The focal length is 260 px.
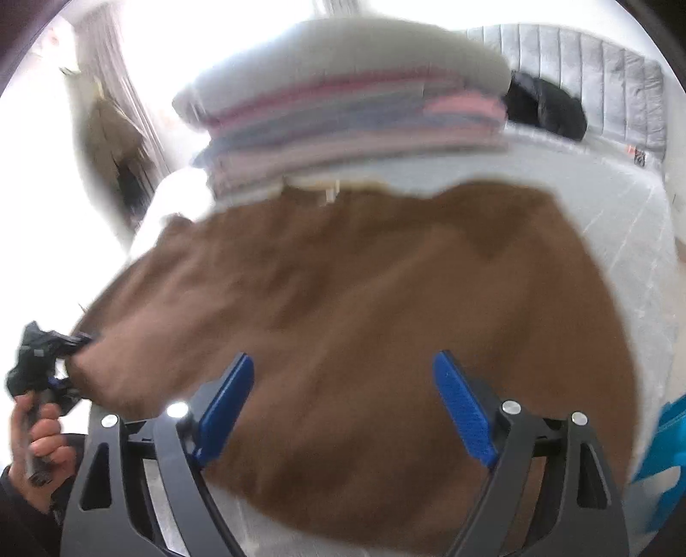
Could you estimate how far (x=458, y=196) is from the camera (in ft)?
0.831

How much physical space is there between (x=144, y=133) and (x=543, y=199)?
242.2cm

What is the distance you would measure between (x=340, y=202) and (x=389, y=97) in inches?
17.04

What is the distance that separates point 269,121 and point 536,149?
0.753 meters

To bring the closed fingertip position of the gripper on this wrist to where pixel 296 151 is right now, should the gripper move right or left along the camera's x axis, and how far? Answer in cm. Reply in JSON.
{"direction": "left", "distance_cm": 11.7}

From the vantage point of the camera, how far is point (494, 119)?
1.637 feet

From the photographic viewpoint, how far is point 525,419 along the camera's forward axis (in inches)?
2.48

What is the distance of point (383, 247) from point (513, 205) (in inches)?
5.89

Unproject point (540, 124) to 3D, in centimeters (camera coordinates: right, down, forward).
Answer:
(83.3, -67.7, 72.3)

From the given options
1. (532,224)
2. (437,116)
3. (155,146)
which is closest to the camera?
(532,224)

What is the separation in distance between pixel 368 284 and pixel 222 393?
0.536 feet

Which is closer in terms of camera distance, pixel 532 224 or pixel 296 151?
pixel 532 224

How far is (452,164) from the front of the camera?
0.505m

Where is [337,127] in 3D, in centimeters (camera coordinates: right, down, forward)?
(-1.4, -39.7, 58.3)

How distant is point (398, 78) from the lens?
48.8cm

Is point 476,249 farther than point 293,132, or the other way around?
point 293,132

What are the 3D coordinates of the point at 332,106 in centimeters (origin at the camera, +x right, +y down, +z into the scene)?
(-2.6, -43.7, 54.3)

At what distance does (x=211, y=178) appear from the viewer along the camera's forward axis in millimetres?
644

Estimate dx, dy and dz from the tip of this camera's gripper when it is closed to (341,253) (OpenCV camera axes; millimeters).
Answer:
(-3, -68, 133)

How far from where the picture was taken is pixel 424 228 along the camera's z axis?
0.858 feet

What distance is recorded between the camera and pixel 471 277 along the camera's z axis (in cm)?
20.6

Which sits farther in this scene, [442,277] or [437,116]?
[437,116]

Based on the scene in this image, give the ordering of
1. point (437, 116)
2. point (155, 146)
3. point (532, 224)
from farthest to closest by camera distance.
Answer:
point (155, 146), point (437, 116), point (532, 224)

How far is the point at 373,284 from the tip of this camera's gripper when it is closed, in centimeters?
10.8

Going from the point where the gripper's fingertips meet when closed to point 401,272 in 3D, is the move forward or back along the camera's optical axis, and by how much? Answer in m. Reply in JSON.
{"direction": "forward", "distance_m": 0.099}

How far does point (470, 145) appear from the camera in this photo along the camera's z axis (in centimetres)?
54.7
